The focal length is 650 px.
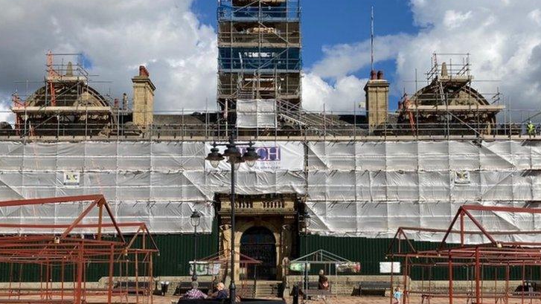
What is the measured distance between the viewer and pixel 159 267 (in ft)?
100

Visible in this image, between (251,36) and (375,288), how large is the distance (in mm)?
20272

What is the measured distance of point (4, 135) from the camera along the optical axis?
3606cm

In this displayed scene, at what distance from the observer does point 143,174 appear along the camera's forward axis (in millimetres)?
33968

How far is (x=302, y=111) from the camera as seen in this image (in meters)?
37.5

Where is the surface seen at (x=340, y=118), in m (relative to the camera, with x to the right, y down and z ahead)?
(4.49, -2.15, 41.32)

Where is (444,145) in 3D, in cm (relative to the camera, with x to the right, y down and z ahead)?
(920, -35, 3390)

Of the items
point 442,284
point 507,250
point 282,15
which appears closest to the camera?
point 507,250

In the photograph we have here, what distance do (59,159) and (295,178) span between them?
12.4 metres

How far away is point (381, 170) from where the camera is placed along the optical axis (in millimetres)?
33720

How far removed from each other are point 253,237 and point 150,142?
7.39 meters

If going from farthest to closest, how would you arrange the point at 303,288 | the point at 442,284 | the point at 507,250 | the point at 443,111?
the point at 443,111 → the point at 442,284 → the point at 303,288 → the point at 507,250

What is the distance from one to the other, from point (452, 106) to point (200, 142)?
14.4 meters

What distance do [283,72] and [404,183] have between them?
40.2 ft

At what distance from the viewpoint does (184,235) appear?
3172cm

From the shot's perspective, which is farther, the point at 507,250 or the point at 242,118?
the point at 242,118

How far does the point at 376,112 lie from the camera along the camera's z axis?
38054mm

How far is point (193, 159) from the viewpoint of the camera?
33.9 m

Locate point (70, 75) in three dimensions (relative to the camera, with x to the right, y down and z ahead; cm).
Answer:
(-1210, -464, 3933)

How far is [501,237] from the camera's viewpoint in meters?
34.1

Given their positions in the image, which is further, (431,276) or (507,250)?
(431,276)

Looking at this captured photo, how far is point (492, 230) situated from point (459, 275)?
4044 mm

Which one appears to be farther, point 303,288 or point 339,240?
point 339,240
